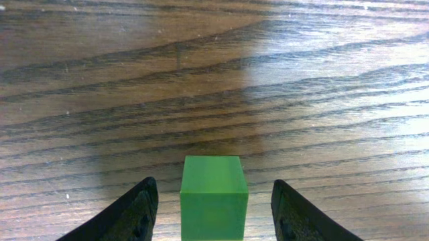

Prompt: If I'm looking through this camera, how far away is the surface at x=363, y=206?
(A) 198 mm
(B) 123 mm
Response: B

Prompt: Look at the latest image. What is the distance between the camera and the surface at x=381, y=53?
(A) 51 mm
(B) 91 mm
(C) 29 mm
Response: B

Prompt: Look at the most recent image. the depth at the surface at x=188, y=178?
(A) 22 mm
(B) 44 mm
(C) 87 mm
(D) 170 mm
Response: C

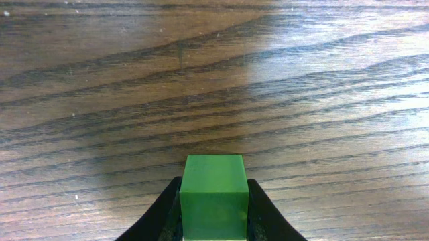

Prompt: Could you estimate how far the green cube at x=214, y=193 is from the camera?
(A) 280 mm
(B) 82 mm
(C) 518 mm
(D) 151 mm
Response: B

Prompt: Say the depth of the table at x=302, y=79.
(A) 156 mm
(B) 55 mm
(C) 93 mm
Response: C

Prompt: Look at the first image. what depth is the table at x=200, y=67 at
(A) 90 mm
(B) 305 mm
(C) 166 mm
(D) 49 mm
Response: A

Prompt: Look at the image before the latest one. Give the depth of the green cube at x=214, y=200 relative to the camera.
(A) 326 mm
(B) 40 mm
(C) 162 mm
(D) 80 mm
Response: D

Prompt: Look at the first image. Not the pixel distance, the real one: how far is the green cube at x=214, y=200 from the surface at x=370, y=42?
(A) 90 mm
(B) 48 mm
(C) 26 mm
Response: A

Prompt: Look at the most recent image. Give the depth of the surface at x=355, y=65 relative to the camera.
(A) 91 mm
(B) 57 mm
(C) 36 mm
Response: A

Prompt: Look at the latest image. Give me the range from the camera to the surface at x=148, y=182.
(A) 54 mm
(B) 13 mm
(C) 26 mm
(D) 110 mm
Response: D

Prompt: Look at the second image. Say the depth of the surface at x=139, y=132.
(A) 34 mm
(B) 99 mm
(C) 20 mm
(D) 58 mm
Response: B

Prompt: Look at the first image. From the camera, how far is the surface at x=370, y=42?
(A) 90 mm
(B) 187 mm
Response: A

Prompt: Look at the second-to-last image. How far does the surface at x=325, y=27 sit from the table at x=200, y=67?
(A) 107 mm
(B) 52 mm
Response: B

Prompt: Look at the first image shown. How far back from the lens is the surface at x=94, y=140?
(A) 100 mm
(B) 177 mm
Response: A

